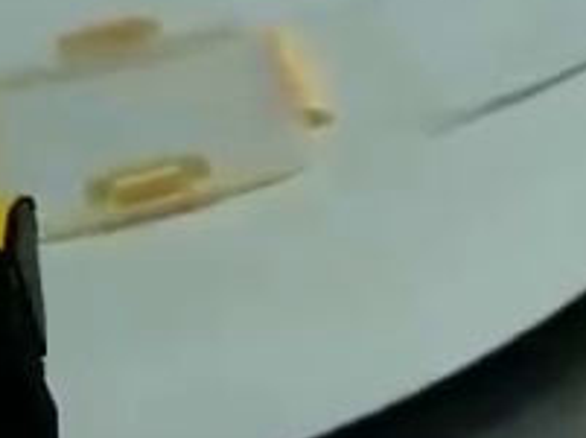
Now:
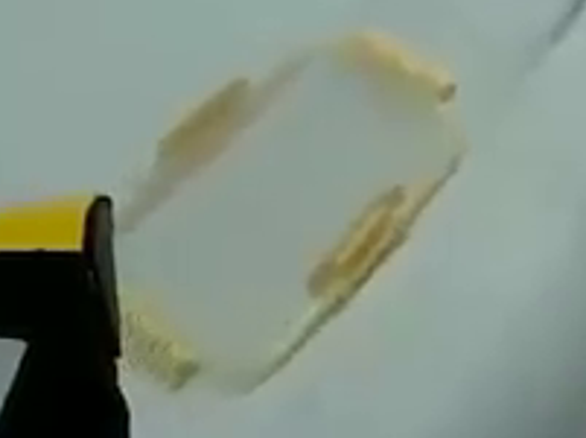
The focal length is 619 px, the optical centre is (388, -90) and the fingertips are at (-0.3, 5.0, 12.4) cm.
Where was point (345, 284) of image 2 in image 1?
[120, 212]
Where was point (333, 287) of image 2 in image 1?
[109, 207]
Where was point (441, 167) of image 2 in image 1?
[272, 172]
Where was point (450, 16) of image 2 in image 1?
[377, 58]
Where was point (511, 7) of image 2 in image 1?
[439, 76]
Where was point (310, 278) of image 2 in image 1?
[88, 185]
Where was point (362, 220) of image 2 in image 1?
[156, 166]
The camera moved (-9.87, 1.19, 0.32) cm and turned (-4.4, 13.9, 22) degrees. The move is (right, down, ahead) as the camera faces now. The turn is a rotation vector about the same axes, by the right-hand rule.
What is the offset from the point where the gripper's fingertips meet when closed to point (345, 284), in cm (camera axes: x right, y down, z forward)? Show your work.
In image 1: (120, 212)
Lens distortion: significant, but it mostly cancels in the depth
Without the rotation = (120, 212) rotated by (4.4, -13.9, -22) degrees = (81, 300)
Shift in x = 81 - 345 = -264 px
Pixels from centre = 81 - 388 = -307 px
Depth = (focal length · move right - pixels from centre · move ahead) / shift = (619 · (-9.87) - (-307) · 0.32) / (-264) = (-6109.53 - (-98.24)) / (-264) = -6011.29 / (-264) = 22.8 cm
Right of the camera ≈ -1.8 cm
Down from the camera ≈ 15.9 cm
From the fingertips = (right, down, depth) - fingertips = (-1.8, 15.9, 22.8) - (-0.3, 5.0, 12.4) = (-1.5, 10.9, 10.4) cm
Between the fingers? no
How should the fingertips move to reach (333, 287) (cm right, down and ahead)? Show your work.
In image 1: (109, 207)
Lens distortion: significant, but it mostly cancels in the depth
Without the rotation = (109, 207) rotated by (4.4, -13.9, -22) degrees = (67, 302)
Shift in x = 67 - 333 = -266 px
Pixels from centre = 67 - 388 = -321 px
Depth = (focal length · move right - pixels from centre · move ahead) / shift = (619 · (-9.87) - (-321) · 0.32) / (-266) = (-6109.53 - (-102.72)) / (-266) = -6006.81 / (-266) = 22.6 cm
Right of the camera ≈ -2.3 cm
Down from the camera ≈ 15.9 cm
From the fingertips = (right, down, depth) - fingertips = (-2.3, 15.9, 22.6) - (-0.3, 5.0, 12.4) = (-2.0, 10.9, 10.2) cm
Between the fingers? no
